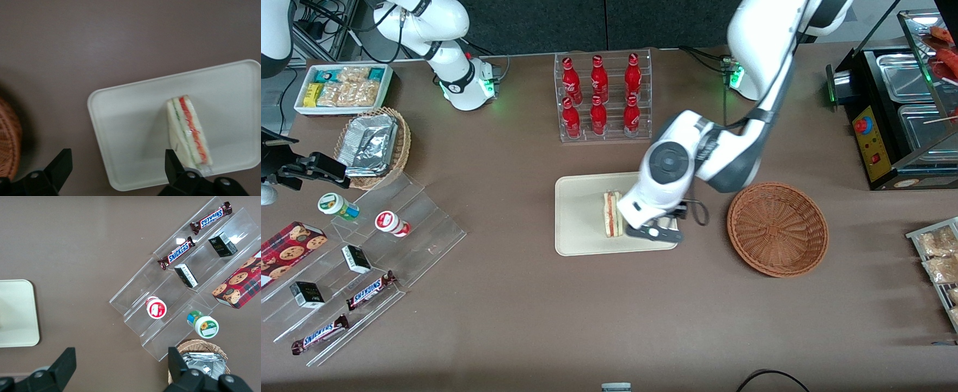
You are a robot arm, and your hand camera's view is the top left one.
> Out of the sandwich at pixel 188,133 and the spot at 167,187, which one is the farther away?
I think the sandwich at pixel 188,133.
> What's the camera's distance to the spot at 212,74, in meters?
Close to 0.340 m.
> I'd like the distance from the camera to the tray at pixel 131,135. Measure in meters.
Close to 0.372 m.
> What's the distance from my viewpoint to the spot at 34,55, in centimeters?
It's roughly 32.8 cm from the lens.
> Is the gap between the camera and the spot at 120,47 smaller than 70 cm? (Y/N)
Y
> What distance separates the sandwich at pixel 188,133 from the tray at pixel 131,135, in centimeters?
I'd say 13.3 cm.
